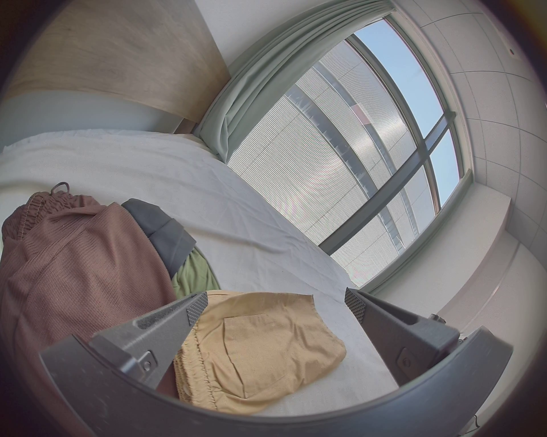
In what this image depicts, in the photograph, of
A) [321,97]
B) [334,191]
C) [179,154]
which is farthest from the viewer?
[334,191]

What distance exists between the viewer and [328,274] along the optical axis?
0.922m

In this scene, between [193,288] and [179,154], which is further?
[179,154]

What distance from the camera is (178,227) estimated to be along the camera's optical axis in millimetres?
245

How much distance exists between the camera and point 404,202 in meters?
1.322

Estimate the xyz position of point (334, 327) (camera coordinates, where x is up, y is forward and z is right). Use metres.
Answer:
(-0.423, 0.467, 0.237)

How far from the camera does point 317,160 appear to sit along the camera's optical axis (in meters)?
1.135

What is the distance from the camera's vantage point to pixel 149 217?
0.197 metres

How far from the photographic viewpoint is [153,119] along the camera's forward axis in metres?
0.473

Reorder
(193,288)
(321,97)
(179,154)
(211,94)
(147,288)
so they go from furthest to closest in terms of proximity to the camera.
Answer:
(321,97) → (211,94) → (179,154) → (193,288) → (147,288)

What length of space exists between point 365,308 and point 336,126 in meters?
1.326

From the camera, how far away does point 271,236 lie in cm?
67.3

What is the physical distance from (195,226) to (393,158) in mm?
1763

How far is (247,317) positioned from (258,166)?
1.056 metres

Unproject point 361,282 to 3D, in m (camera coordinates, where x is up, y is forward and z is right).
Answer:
(-0.864, 1.729, 1.197)

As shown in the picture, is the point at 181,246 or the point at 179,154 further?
the point at 179,154

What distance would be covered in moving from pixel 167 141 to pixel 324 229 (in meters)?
1.431

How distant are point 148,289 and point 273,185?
1.129 m

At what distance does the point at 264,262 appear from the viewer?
471 mm

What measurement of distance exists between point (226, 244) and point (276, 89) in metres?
1.008

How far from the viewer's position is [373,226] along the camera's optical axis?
4.590 feet

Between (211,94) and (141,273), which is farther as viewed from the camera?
(211,94)

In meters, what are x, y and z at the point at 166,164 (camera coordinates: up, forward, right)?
(0.180, 0.409, -0.355)
